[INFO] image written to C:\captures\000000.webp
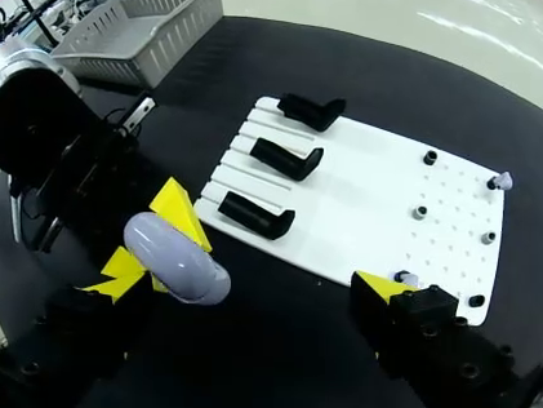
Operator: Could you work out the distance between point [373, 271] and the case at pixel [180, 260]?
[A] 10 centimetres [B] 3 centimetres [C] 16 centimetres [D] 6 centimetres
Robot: C
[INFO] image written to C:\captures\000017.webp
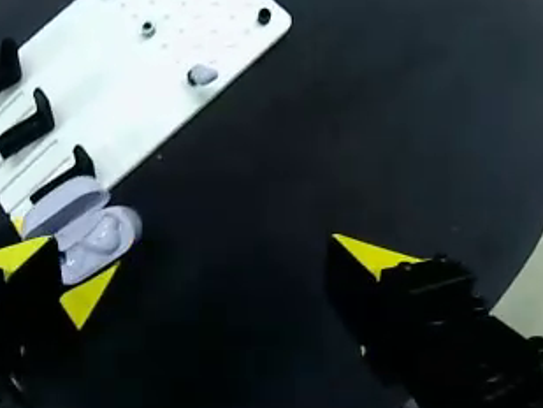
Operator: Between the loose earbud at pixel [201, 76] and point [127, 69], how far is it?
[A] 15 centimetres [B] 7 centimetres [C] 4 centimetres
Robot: B
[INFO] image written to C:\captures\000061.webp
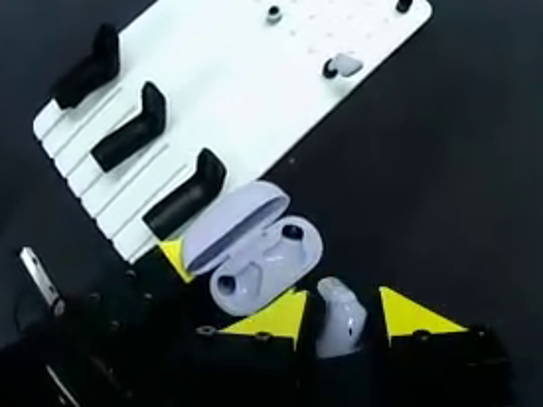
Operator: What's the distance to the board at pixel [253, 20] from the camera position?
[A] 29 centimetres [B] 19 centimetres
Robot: A
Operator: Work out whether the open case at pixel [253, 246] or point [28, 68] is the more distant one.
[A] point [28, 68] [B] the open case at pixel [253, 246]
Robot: A
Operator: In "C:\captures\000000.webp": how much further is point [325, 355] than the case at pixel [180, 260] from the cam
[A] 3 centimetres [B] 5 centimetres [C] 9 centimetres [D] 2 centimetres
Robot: C
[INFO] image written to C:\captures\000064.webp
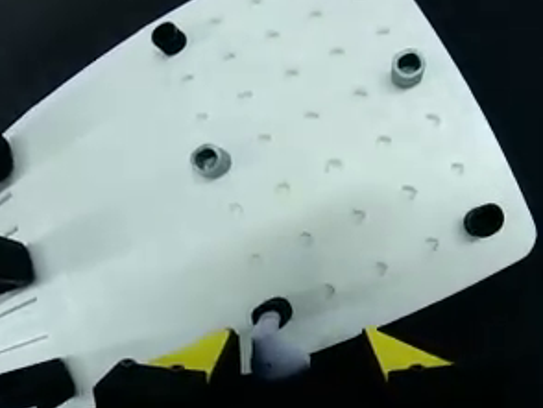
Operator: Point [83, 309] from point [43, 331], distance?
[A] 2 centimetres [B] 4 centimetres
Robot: B
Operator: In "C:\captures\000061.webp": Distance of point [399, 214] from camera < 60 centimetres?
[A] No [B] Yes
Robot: B
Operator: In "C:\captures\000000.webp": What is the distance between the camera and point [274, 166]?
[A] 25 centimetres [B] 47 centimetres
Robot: A
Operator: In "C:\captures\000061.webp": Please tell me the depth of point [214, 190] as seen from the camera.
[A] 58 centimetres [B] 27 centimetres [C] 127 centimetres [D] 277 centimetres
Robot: B
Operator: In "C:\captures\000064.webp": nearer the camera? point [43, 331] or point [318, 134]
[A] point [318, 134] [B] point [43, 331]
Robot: A
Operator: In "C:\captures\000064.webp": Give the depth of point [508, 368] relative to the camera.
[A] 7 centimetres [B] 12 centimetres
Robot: B
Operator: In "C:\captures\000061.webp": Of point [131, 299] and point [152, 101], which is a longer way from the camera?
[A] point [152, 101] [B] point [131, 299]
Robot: A
